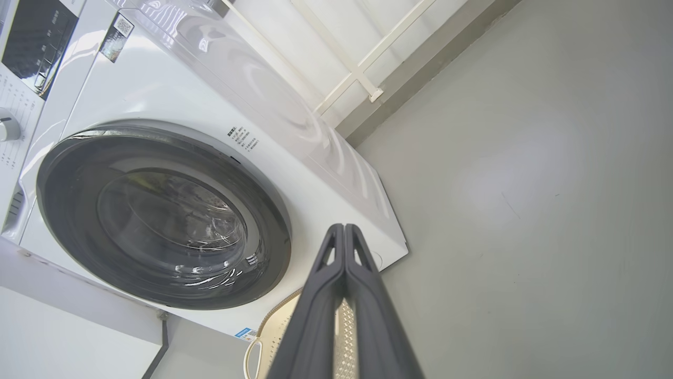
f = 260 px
How far is pixel x=52, y=209 from me, looking through this camera? Roughly is fine. 42 cm
Tell me the distance from the camera to pixel x=258, y=161. Roughly is fine. 44 cm
From the camera's viewpoint, is pixel x=502, y=169 closer in than pixel x=203, y=101? (Y/N) N
how far pixel x=122, y=252 from pixel x=57, y=192
Roughly is fine. 18 cm
quick q: pixel x=122, y=252 under 20 cm from the cam? (Y/N) N
How far is pixel x=502, y=169 from pixel x=258, y=161? Roughly is fine. 52 cm
Given 21 cm, is pixel x=57, y=192 nearer the camera than that? (Y/N) N
How far is pixel x=218, y=256 located from pixel x=52, y=209? Roughly is fine. 31 cm
